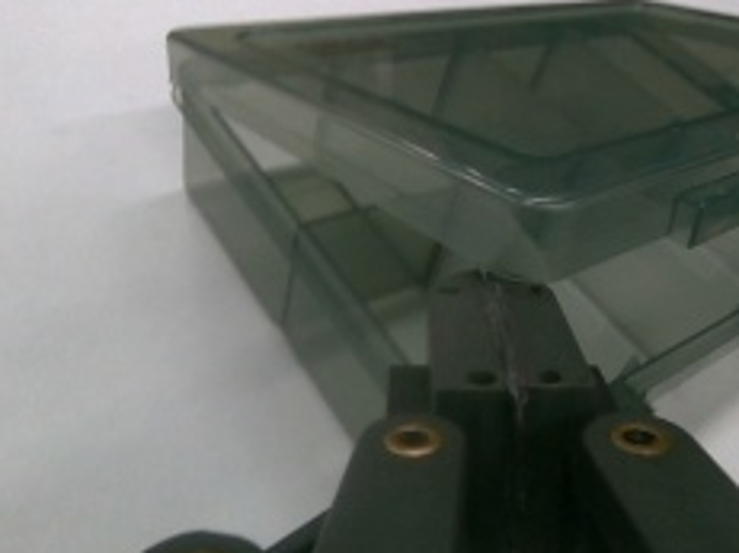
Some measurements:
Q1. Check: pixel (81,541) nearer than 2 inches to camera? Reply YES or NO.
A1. NO

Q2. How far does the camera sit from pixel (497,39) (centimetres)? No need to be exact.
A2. The camera is 24 centimetres from pixel (497,39).

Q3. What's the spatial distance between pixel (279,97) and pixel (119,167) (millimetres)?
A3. About 85 millimetres apart.

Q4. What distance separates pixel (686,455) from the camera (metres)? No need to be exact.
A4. 0.07 metres.

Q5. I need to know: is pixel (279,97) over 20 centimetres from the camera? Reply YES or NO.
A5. NO

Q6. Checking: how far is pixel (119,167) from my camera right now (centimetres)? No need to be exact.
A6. Pixel (119,167) sits about 21 centimetres away.

